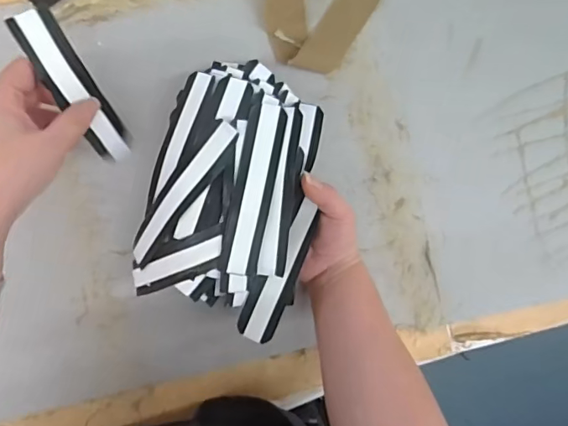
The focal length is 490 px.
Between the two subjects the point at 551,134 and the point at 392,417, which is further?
the point at 551,134

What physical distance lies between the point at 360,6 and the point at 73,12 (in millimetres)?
268

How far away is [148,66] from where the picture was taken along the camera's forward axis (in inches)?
17.22

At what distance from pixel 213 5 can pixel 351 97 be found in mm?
159

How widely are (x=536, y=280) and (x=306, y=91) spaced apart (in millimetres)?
307

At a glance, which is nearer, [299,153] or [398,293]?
[299,153]

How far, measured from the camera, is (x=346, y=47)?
18.56 inches

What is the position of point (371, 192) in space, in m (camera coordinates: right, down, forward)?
(0.085, -0.022, 0.493)

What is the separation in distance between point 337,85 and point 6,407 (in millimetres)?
430

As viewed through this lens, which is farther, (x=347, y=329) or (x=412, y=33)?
(x=412, y=33)

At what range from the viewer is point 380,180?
0.49m

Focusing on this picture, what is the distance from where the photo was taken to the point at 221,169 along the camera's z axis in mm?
397

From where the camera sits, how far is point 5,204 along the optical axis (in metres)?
0.32

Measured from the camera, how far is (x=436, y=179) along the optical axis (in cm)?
50.2

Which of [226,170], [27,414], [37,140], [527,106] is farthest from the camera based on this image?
[527,106]

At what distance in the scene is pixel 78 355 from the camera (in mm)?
462

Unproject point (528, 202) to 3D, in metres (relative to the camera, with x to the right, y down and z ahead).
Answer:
(0.250, -0.013, 0.521)

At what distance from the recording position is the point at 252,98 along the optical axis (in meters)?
0.40

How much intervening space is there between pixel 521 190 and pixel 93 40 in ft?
1.46

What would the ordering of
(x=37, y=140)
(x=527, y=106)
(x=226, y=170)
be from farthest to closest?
(x=527, y=106)
(x=226, y=170)
(x=37, y=140)

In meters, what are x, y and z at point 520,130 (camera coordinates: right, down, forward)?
(0.242, -0.086, 0.512)

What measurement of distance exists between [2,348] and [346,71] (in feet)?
1.35

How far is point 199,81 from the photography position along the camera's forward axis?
0.41 meters
